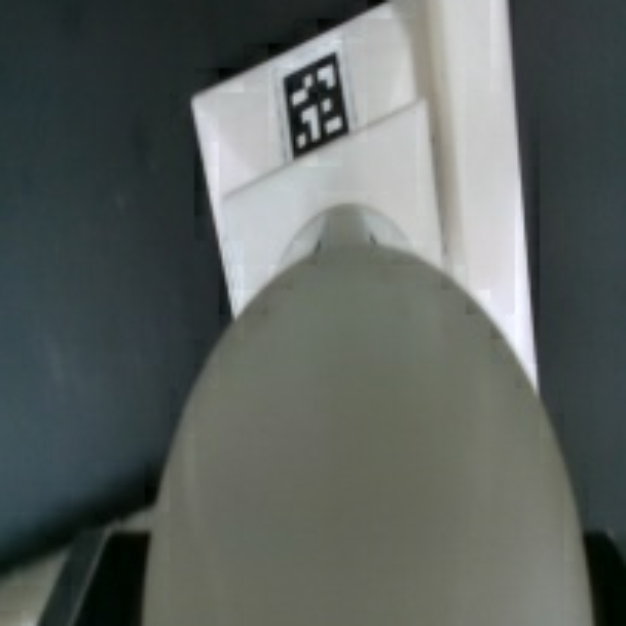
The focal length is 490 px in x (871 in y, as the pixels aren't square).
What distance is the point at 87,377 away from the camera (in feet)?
0.660

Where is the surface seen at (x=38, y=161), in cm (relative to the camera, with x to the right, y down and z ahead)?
(-10.4, -3.2, 18.7)

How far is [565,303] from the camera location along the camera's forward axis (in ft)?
0.655

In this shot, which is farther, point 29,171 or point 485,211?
point 29,171

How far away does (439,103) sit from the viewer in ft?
0.551

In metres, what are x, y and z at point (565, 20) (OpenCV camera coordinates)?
(0.095, -0.062, 0.181)

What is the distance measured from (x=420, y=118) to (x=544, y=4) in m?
0.088

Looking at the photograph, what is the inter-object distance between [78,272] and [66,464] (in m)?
0.048

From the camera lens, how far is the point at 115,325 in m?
0.198

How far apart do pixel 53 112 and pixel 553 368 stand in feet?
0.678

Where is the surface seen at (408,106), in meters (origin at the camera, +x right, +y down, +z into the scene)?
(0.025, -0.030, 0.126)

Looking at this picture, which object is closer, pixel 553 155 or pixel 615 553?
pixel 615 553

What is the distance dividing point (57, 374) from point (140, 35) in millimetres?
85

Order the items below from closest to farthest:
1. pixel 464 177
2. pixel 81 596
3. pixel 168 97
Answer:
pixel 81 596, pixel 464 177, pixel 168 97

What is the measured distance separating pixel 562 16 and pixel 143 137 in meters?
0.160

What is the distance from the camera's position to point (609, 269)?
197mm

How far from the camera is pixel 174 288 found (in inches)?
7.71

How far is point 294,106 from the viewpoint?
0.555 ft

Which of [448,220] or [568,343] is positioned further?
[568,343]

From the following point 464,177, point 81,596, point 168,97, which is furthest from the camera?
point 168,97

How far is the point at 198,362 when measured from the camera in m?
0.201

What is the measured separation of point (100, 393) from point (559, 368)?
0.191 metres

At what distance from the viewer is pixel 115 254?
19.3 cm
